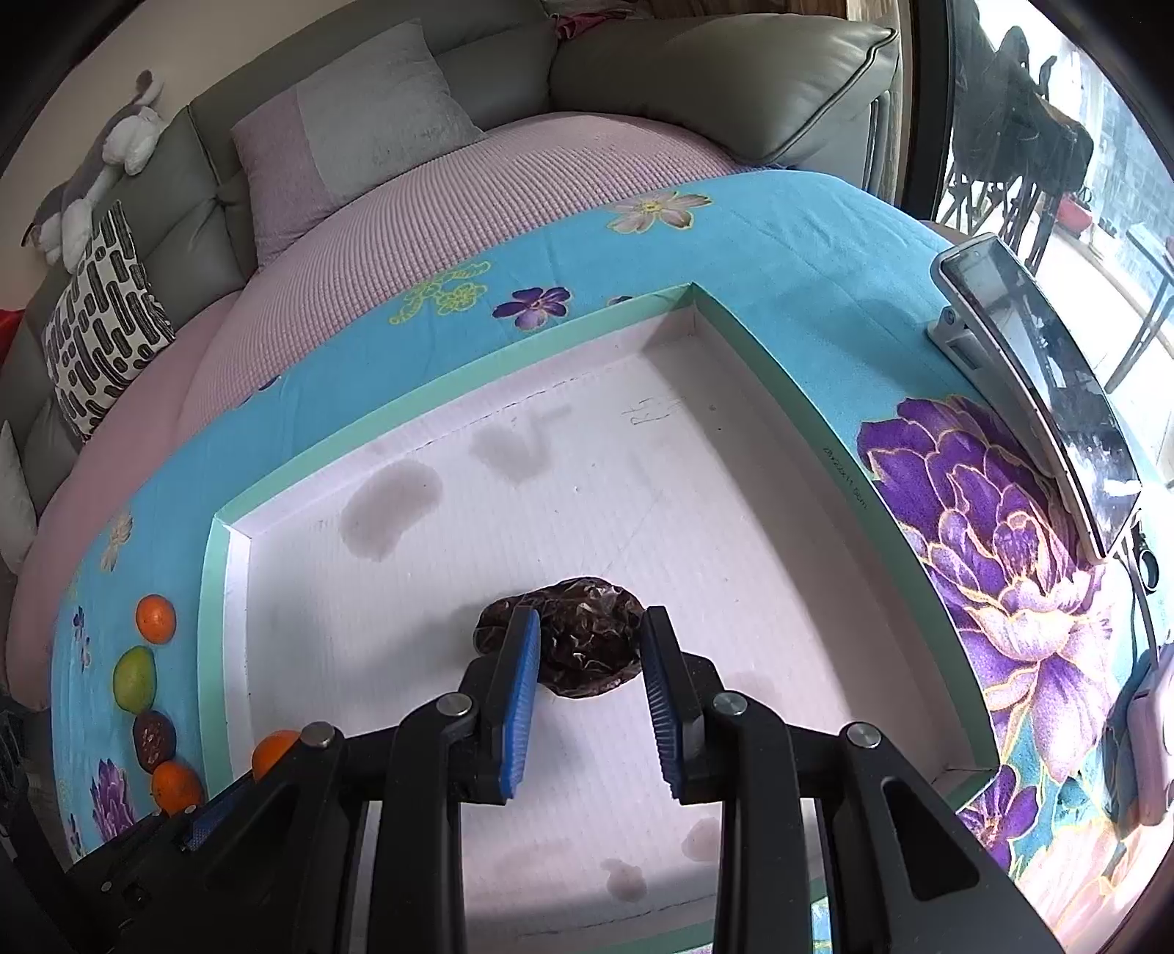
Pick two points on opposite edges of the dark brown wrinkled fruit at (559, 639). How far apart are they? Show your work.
Physical size ≈ 3.3 cm
Edge pixels: (559, 583), (559, 695)
Size in the image = 695 − 583 = 112 px
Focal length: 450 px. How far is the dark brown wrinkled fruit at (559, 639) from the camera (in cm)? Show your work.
Distance = focal length × physical size / size in the image = 450 × 3.3 / 112 = 13.3 cm
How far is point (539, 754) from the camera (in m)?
0.134
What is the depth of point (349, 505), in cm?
20.6
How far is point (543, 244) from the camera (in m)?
0.284
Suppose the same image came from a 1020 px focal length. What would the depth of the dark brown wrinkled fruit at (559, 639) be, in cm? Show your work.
Distance = focal length × physical size / size in the image = 1020 × 3.3 / 112 = 30.1 cm
